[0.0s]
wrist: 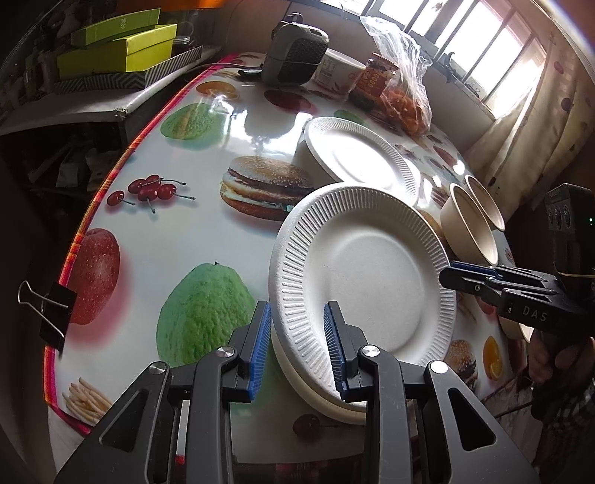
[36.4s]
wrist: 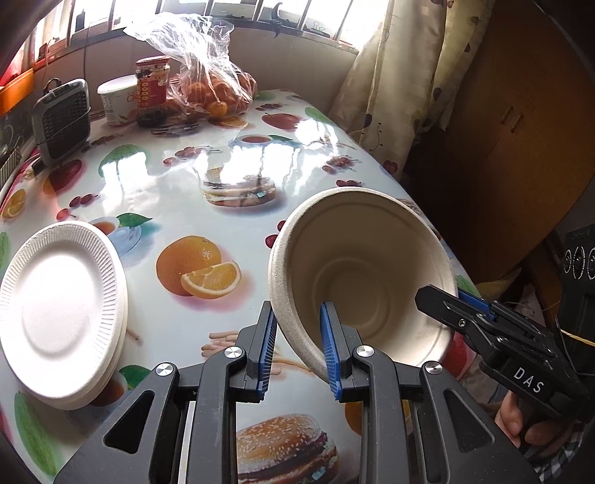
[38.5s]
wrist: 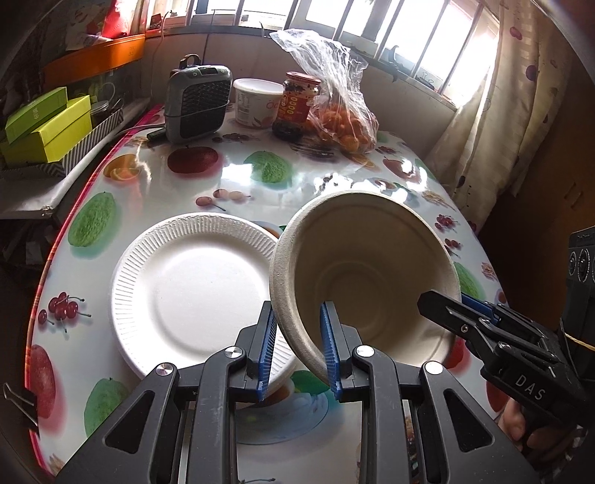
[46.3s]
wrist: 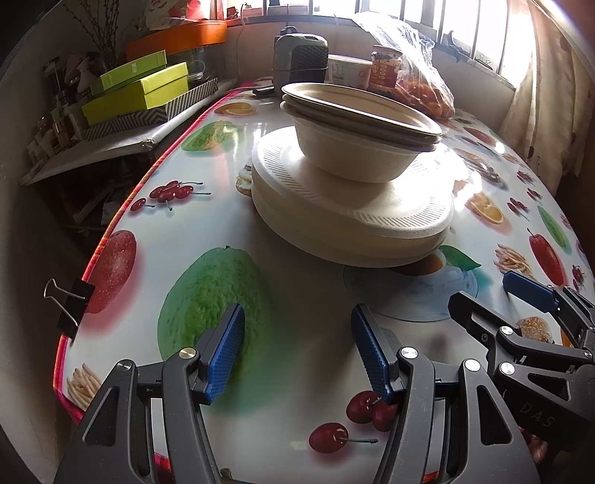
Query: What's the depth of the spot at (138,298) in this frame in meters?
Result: ~0.127 metres.
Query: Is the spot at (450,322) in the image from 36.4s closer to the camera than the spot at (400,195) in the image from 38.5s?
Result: Yes.
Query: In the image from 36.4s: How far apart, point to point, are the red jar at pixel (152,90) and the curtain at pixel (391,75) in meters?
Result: ~0.549 metres.
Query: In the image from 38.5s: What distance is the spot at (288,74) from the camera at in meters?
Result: ~0.316 metres.
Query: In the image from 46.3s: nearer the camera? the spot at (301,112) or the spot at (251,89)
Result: The spot at (301,112).
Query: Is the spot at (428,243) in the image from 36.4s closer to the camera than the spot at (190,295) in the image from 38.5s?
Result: Yes.
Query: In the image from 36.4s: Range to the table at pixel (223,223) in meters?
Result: ~0.235 metres.
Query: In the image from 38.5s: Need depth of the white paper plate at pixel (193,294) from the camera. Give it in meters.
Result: ~0.179 metres.
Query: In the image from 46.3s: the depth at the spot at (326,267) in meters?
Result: ~0.146 metres.
